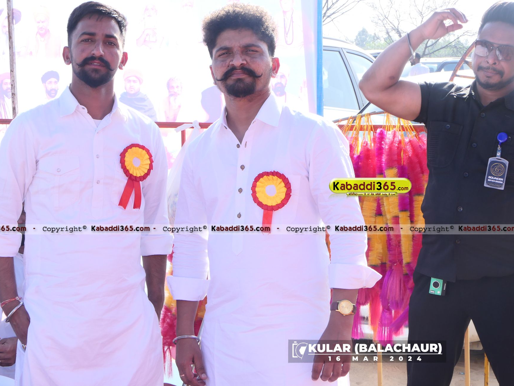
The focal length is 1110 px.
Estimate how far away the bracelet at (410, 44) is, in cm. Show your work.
Endpoints: (407, 33), (413, 59)
Actual size ≈ 7.6 cm
Apparent size = sqrt((413 - 407)^2 + (59 - 33)^2) = 27 px
Depth = focal length * actual size / apparent size = 1110 * 7.6 / 27 = 312.4 cm
